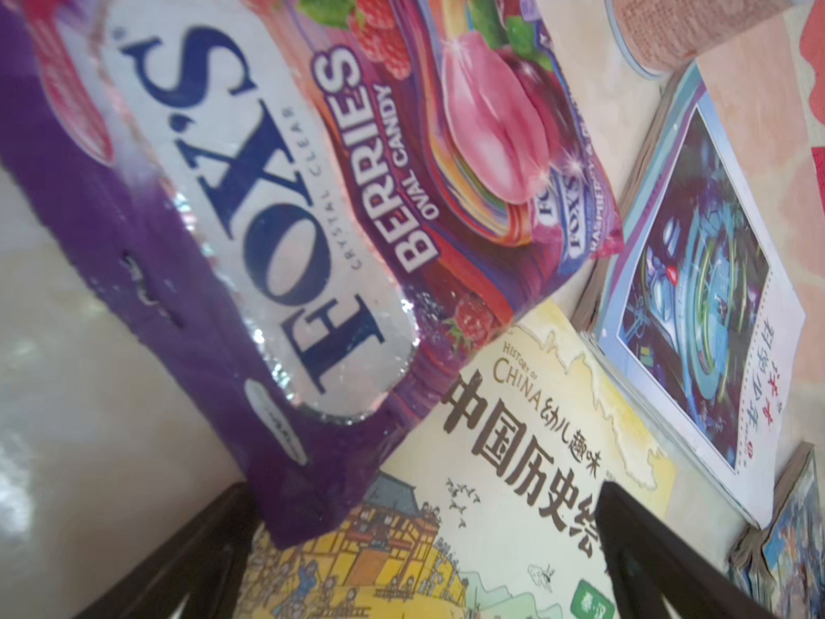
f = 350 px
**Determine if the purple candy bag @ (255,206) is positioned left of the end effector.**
yes

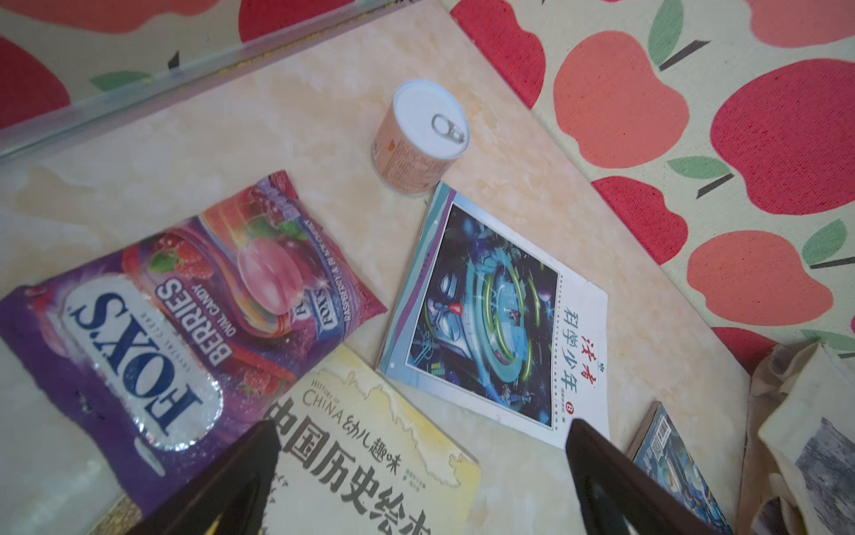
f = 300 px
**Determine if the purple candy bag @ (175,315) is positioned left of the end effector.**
yes

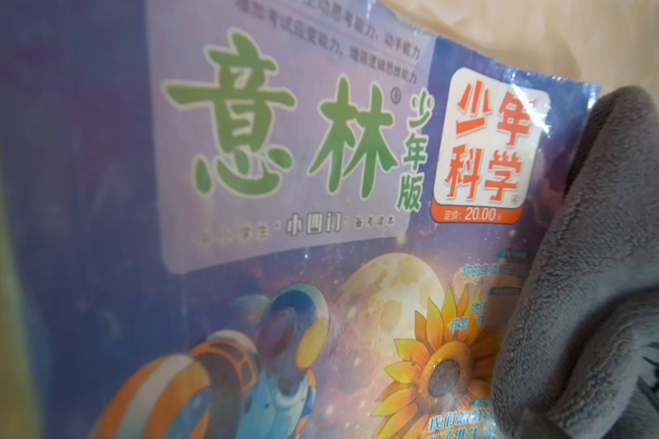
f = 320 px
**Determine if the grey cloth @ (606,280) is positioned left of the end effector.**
no

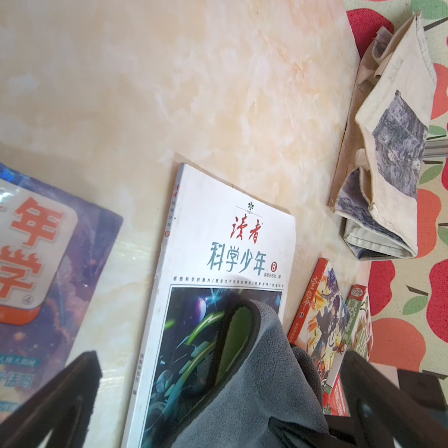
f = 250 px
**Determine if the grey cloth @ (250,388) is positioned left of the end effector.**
no

